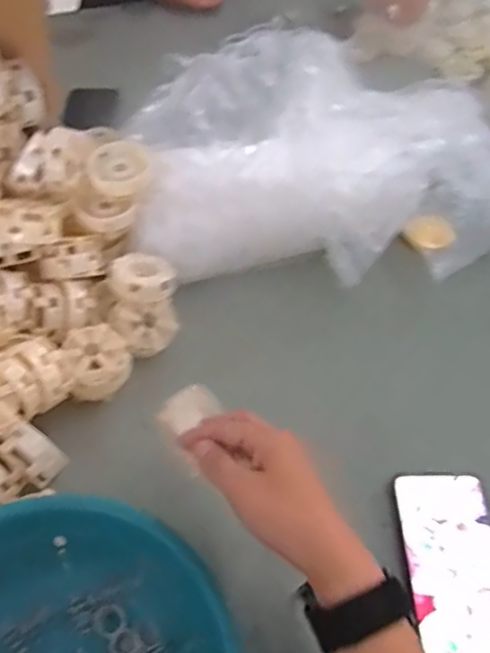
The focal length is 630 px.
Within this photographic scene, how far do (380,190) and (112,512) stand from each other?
431mm

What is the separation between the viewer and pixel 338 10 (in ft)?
3.62

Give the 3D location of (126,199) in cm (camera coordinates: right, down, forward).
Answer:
(-12.6, -13.4, 66.3)

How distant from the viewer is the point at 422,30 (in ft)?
3.35

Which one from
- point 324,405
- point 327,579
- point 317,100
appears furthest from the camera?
point 317,100

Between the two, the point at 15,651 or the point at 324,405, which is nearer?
the point at 15,651

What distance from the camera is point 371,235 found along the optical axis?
0.69m

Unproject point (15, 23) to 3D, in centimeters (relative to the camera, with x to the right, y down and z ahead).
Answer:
(-22.3, -29.3, 60.3)

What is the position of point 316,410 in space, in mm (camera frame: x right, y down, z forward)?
(72, 87, 653)

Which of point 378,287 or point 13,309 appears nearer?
point 13,309

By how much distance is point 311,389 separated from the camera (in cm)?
66.4

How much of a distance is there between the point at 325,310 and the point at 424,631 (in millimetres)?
322

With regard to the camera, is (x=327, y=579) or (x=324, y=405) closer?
(x=327, y=579)

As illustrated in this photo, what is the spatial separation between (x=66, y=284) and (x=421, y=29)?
0.73 meters

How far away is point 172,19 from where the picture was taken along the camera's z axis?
109.5 centimetres

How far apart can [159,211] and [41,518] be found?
13.41 inches

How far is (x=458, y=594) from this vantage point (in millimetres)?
523

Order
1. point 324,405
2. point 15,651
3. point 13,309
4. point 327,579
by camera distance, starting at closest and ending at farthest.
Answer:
point 327,579 → point 15,651 → point 13,309 → point 324,405

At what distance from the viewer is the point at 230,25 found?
1.10 metres

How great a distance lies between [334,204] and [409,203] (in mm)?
80

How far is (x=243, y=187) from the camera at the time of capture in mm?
677

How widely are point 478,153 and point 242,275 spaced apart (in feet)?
1.05

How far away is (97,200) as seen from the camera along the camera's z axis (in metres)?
0.67
